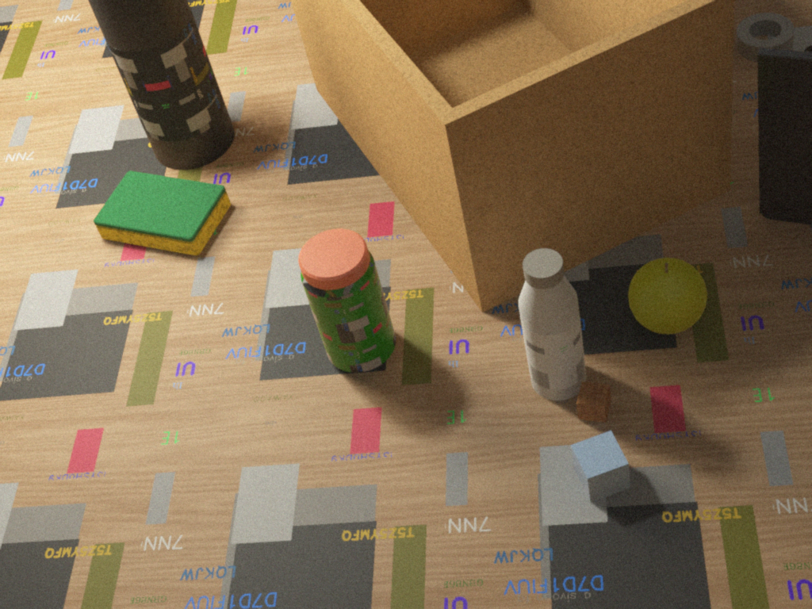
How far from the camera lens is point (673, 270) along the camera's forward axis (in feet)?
3.424

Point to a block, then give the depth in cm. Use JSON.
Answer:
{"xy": [600, 466], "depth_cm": 96.3}

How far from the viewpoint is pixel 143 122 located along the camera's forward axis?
1.297 meters

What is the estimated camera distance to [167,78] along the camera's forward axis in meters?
1.238

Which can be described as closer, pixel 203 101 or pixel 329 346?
pixel 329 346

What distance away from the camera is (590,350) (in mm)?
1079

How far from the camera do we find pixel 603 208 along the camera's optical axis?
43.67 inches

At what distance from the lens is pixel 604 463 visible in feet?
3.162

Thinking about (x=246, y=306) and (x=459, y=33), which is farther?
(x=459, y=33)

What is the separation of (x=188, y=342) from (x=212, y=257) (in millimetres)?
105

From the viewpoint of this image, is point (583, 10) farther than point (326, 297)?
Yes

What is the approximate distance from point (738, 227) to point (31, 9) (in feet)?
3.040

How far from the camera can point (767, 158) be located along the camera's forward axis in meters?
1.062

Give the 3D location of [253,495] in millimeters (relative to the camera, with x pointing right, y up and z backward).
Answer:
(-125, -156, -1042)

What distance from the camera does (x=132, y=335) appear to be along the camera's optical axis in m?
1.183

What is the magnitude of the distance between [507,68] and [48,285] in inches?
20.39

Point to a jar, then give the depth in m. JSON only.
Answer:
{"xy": [346, 300], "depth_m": 1.030}

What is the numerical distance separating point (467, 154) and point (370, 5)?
0.385 m

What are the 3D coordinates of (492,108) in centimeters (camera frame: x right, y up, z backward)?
(6.6, 15.0, -97.6)
